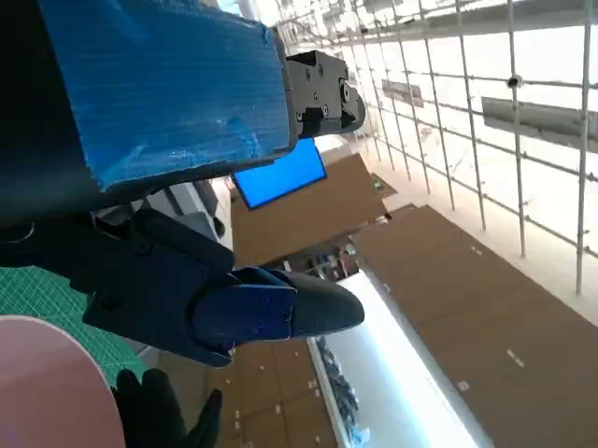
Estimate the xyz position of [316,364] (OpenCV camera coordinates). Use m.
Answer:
(0.120, 0.906, 2.395)

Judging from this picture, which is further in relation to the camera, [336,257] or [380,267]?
[336,257]

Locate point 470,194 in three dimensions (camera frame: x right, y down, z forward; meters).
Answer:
(1.878, -0.345, 3.974)

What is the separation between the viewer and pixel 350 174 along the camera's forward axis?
15.884 ft

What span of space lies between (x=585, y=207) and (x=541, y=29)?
128.3 cm

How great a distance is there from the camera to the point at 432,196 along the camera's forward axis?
15.323 feet

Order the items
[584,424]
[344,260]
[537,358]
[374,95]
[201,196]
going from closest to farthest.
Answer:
1. [201,196]
2. [584,424]
3. [537,358]
4. [344,260]
5. [374,95]

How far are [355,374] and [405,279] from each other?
83.9 cm

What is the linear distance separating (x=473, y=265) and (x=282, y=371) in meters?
1.638

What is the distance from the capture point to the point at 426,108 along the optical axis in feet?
13.892

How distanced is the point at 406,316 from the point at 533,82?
1.909 meters

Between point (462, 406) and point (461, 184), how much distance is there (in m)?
2.716

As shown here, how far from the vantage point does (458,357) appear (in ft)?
7.065

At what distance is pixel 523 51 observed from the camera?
2.650 metres

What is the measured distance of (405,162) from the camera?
16.811 ft

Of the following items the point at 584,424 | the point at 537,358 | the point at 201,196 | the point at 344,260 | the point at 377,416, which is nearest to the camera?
the point at 201,196

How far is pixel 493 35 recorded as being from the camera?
2.881 m

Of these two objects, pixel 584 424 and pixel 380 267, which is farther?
pixel 380 267

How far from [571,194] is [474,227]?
1189 mm

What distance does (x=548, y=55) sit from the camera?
8.105ft

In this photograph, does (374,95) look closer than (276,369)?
No

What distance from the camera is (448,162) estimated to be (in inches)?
164.52

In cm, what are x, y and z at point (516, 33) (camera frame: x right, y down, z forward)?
(160.4, -142.1, 266.5)
